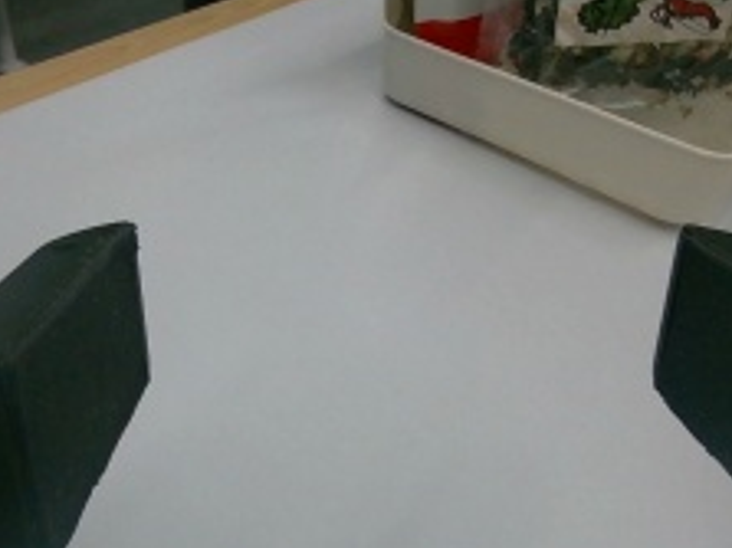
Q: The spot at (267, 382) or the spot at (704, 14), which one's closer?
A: The spot at (267, 382), by the look of it.
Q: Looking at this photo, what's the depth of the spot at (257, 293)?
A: 311 millimeters.
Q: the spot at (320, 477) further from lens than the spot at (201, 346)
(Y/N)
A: N
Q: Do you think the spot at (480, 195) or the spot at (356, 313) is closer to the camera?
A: It's the spot at (356, 313).
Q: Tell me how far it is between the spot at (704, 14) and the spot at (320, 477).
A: Roughly 321 millimeters in a straight line.
